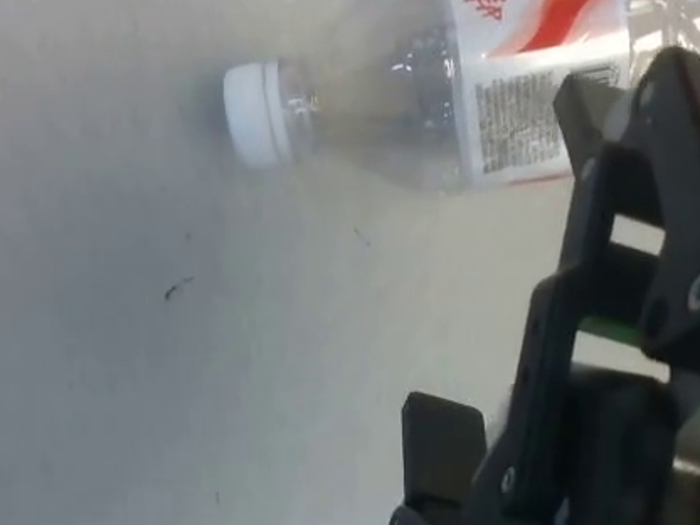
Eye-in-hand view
Which way would you flick the bottle at [433, 81], left or right from the camera's view, to shrink its gap to the cap at [249, 84]?
A: right
B: left
Answer: B
A person stands opposite the camera, facing it. Is 'reach left from the bottle at [433, 81]' the right advice for getting the cap at [249, 84]?
A: no
B: yes
Answer: A
